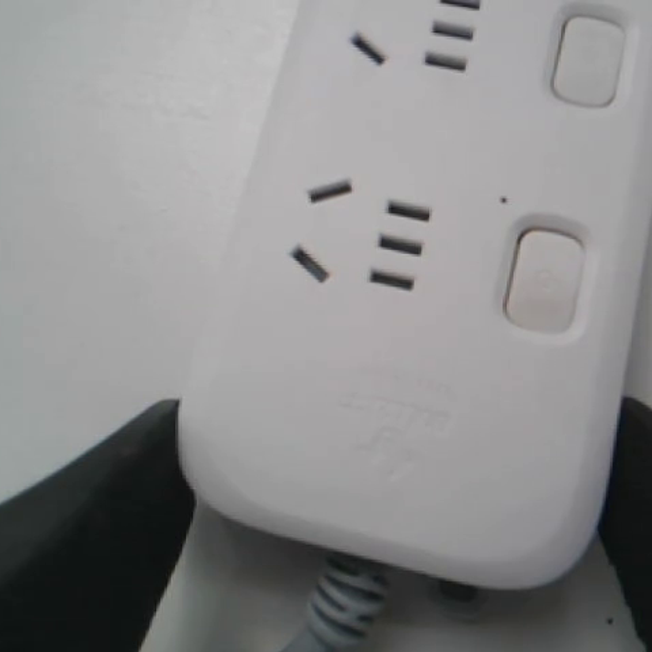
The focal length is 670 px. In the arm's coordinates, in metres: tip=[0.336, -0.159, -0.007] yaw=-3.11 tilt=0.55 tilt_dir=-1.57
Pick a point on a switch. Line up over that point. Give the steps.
Switch: pixel (548, 261)
Going straight down, the gripper lands at: (399, 474)
Offset right in the image ≈ 0.025 m
Offset up in the image ≈ 0.035 m
Image right, in the arm's axes = (cos(yaw), sin(yaw)) = (cos(-3.11), sin(-3.11)) = (-1.000, -0.032)
Image up, in the arm's axes = (-sin(yaw), cos(yaw)) = (0.032, -1.000)
Move = offset right × image right + offset up × image up = 0.025 × (-1.000, -0.032) + 0.035 × (0.032, -1.000) = (-0.024, -0.036) m
New position = tip + move = (0.336, -0.159) + (-0.024, -0.036) = (0.312, -0.195) m
Length of the move = √((-0.024)² + (-0.036)²) = 0.043 m
Lined up to begin with (within 0.02 m)? 0.043 ≥ 0.02, so no
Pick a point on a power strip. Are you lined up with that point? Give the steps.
Power strip: pixel (402, 394)
Going straight down, the gripper lands at: (399, 474)
Offset right in the image ≈ 0.000 m
Offset up in the image ≈ 0.013 m
Image right, in the arm's axes = (cos(yaw), sin(yaw)) = (cos(-3.11), sin(-3.11)) = (-1.000, -0.032)
Image up, in the arm's axes = (-sin(yaw), cos(yaw)) = (0.032, -1.000)
Move = offset right × image right + offset up × image up = 0.000 × (-1.000, -0.032) + 0.013 × (0.032, -1.000) = (0.000, -0.013) m
New position = tip + move = (0.336, -0.159) + (0.000, -0.013) = (0.336, -0.172) m
Length of the move = √(0.000² + (-0.013)²) = 0.013 m
Lined up (within 0.02 m)? 0.013 < 0.02, so yes
